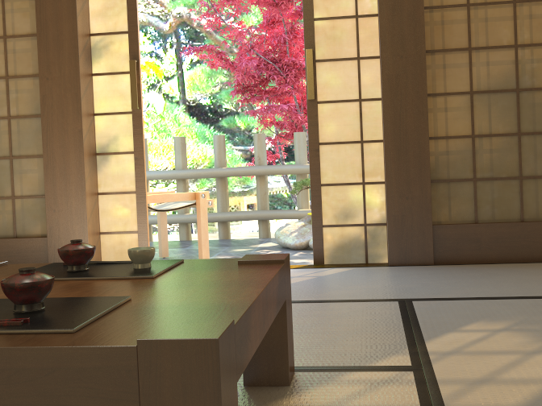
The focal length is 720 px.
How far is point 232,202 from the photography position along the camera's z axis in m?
10.5

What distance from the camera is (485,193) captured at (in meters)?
4.09

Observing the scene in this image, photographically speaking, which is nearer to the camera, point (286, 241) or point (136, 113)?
point (136, 113)

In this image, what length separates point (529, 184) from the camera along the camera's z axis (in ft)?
13.3

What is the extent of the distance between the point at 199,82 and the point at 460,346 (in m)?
8.57

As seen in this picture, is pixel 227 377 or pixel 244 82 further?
pixel 244 82

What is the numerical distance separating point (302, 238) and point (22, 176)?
2356mm

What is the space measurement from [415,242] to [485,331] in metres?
1.60

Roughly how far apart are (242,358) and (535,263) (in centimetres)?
307

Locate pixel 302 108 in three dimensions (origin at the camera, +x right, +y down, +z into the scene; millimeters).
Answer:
(366, -1088, 8170)

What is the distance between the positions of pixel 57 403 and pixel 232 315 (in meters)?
0.34

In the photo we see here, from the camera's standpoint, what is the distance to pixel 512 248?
404 centimetres

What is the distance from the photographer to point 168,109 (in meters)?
10.4

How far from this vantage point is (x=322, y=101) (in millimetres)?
4289

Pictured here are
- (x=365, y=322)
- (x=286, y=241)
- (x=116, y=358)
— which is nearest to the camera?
(x=116, y=358)

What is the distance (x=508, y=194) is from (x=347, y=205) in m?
0.93

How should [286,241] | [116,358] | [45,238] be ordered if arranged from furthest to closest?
[286,241], [45,238], [116,358]

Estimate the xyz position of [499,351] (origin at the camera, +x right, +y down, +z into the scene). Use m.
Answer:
(0.71, 0.46, 2.23)

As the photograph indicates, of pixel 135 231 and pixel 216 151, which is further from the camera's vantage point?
pixel 216 151

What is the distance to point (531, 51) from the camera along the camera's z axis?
4.01 m

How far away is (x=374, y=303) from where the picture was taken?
3054 mm

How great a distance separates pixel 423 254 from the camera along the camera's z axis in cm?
407

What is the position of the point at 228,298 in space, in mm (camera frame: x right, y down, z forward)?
(-87, 196, 1478)
